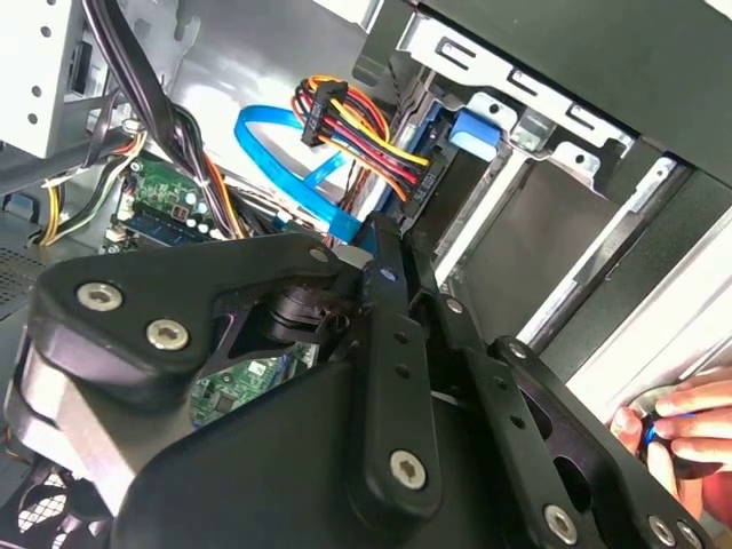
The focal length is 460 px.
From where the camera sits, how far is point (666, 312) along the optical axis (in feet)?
1.20

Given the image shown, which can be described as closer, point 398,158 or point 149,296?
point 149,296

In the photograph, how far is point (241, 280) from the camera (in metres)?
0.09

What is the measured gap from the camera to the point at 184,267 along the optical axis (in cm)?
8.4

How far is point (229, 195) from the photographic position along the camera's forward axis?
26.9 centimetres

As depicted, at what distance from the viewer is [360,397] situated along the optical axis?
0.07 m

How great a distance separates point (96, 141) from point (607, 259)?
0.25 m

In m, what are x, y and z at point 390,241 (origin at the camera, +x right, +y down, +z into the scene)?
(0.008, -0.009, 0.139)

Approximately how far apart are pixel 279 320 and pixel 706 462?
0.42m

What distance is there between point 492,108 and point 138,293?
0.13 meters

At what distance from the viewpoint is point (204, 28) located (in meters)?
0.29

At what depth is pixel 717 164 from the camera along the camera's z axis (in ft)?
0.47

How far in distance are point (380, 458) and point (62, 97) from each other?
0.17 meters

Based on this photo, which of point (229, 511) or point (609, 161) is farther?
point (609, 161)

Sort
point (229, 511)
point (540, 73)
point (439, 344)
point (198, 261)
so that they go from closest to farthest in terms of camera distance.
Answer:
point (229, 511)
point (198, 261)
point (439, 344)
point (540, 73)

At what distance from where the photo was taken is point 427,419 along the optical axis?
7.3 centimetres

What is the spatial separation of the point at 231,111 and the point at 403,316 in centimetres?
26.4

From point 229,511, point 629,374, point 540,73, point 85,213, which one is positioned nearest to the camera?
point 229,511

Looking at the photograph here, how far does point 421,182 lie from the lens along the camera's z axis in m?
0.16

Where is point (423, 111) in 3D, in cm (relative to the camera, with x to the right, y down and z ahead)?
(2.2, -6.0, 16.8)

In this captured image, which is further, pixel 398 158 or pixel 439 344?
pixel 398 158

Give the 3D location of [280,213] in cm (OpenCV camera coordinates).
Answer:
(-5.1, -3.6, 27.8)

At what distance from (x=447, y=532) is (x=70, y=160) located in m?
0.26
